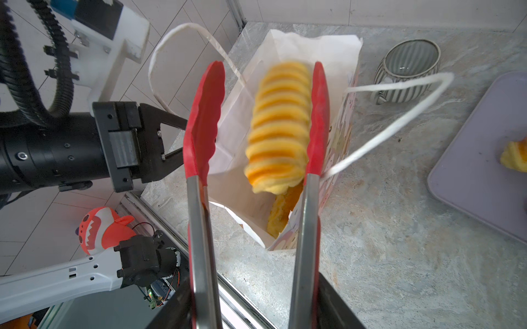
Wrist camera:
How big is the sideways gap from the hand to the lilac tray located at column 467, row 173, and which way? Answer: Right 37.7 centimetres.
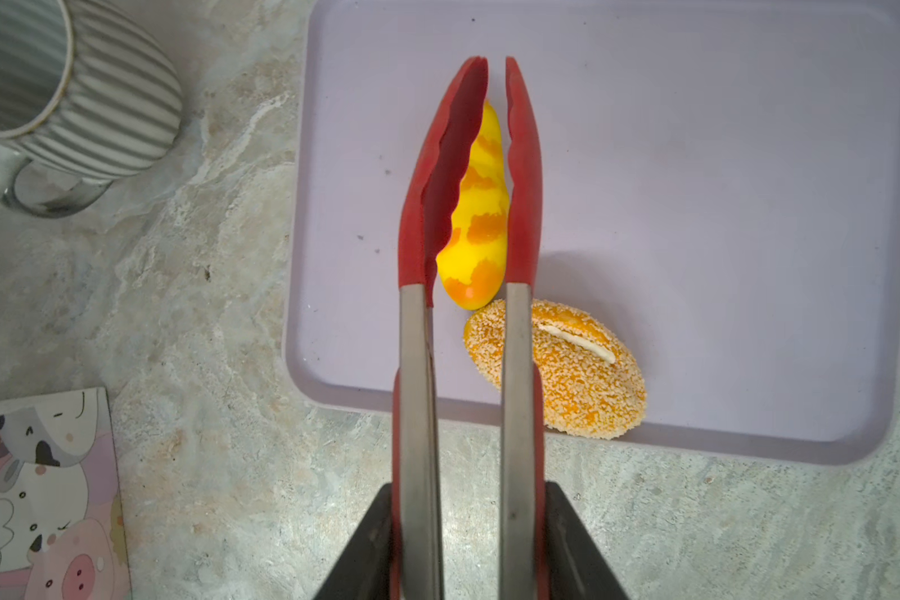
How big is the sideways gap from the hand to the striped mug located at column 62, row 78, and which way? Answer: Left 20.6 centimetres.
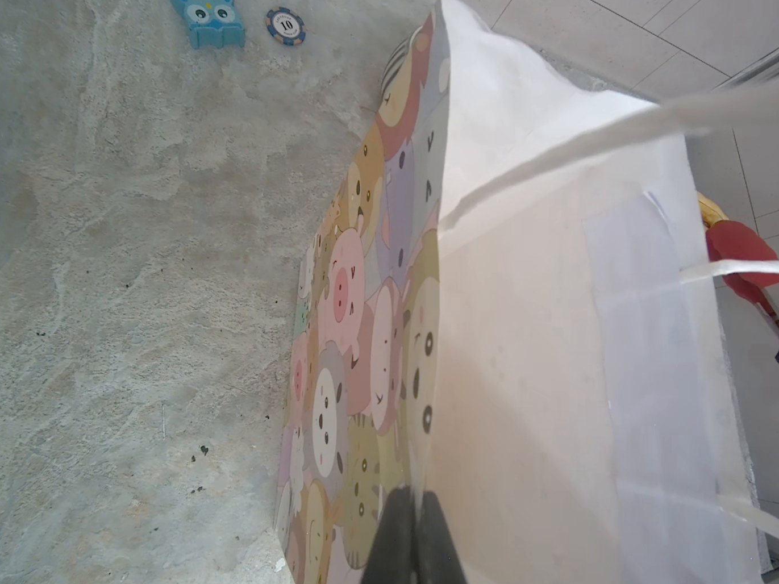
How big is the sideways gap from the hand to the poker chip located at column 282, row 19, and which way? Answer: Left 12.5 centimetres.
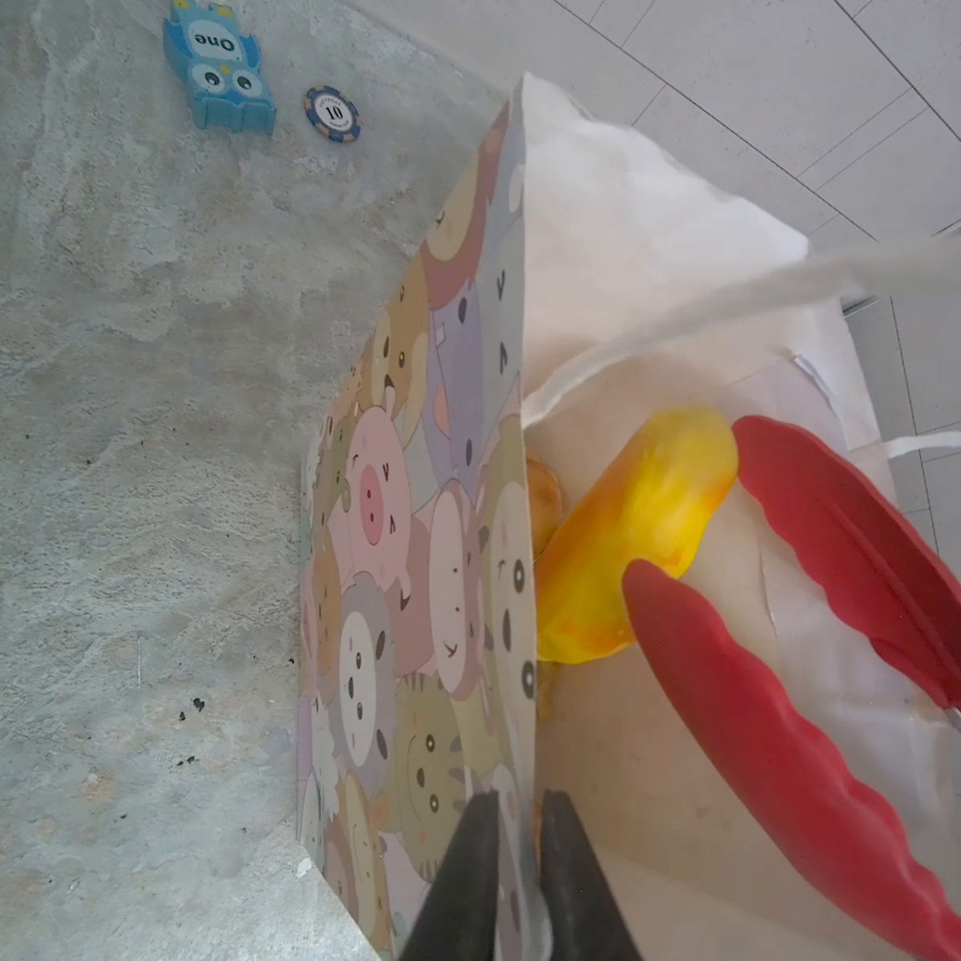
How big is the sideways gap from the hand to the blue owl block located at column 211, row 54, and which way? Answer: Left 19.3 centimetres.
